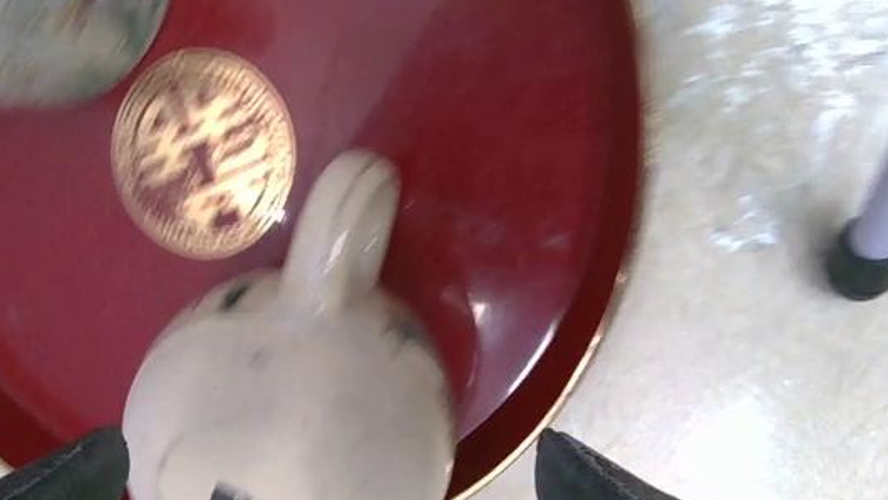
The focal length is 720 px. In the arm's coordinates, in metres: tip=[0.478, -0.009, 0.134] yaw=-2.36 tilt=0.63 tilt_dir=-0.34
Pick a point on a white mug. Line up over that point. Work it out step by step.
White mug: pixel (287, 423)
Spot straight below the gripper: (405, 356)
Error right in the image ≈ -0.022 m
Error up in the image ≈ -0.009 m
Image right, in the arm's axes = (cos(yaw), sin(yaw)) = (cos(-2.36), sin(-2.36)) = (-0.710, -0.704)
Image up, in the arm's axes = (-sin(yaw), cos(yaw)) = (0.704, -0.710)
Move = error right · image right + error up · image up = -0.022 · (-0.710, -0.704) + (-0.009) · (0.704, -0.710) = (0.009, 0.022) m
Goal = tip + move = (0.478, -0.009) + (0.009, 0.022) = (0.487, 0.013) m
Distance to move = √(0.009² + 0.022²) = 0.024 m
Lined up before the move (within 0.02 m)? 0.024 ≥ 0.02, so no
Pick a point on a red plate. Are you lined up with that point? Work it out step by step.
Red plate: pixel (434, 34)
Spot straight below the gripper: (405, 356)
Error right in the image ≈ -0.005 m, after correcting for the viewing angle (in raw pixels, the point is right of the landing spot)
Error up in the image ≈ 0.091 m
Image right, in the arm's axes = (cos(yaw), sin(yaw)) = (cos(-2.36), sin(-2.36)) = (-0.710, -0.704)
Image up, in the arm's axes = (-sin(yaw), cos(yaw)) = (0.704, -0.710)
Move = error right · image right + error up · image up = -0.005 · (-0.710, -0.704) + 0.091 · (0.704, -0.710) = (0.068, -0.061) m
Goal = tip + move = (0.478, -0.009) + (0.068, -0.061) = (0.546, -0.070) m
Distance to move = √(0.068² + (-0.061)²) = 0.091 m
Lined up (within 0.02 m)? 0.091 ≥ 0.02, so no
